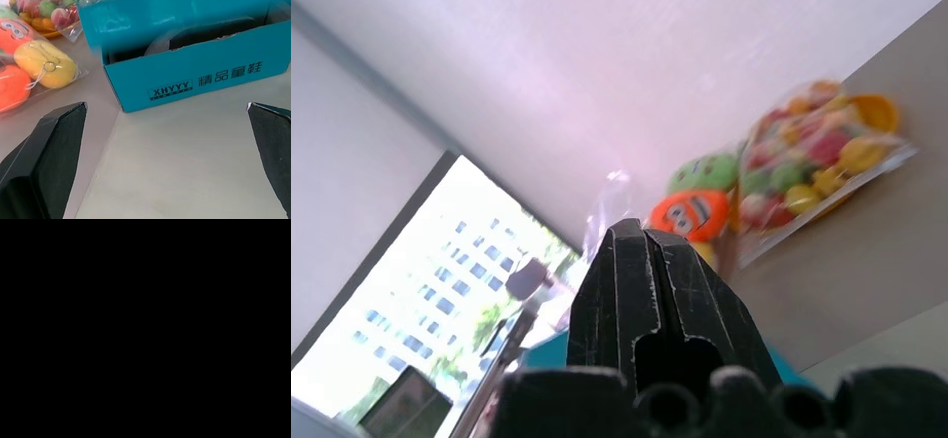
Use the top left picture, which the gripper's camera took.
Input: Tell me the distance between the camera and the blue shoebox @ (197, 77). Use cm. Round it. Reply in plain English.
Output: The z-distance from the camera to the blue shoebox @ (197, 77) is 26 centimetres.
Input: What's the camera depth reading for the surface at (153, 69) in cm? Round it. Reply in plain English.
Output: The estimated depth of the surface at (153, 69) from the camera is 24 centimetres.
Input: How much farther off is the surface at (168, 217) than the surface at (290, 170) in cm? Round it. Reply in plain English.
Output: Taking the surface at (290, 170) as the reference, the surface at (168, 217) is farther away by 14 centimetres.
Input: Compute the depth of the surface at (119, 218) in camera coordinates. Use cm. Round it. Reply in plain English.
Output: The surface at (119, 218) appears at a camera distance of 23 centimetres.
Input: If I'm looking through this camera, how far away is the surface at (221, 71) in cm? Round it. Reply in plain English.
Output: Along the camera's viewing axis, the surface at (221, 71) is 26 centimetres out.
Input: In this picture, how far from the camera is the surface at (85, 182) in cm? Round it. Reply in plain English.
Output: From the viewpoint of this photo, the surface at (85, 182) is 26 centimetres away.
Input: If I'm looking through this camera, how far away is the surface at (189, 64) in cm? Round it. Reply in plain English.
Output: The depth of the surface at (189, 64) is 24 centimetres.
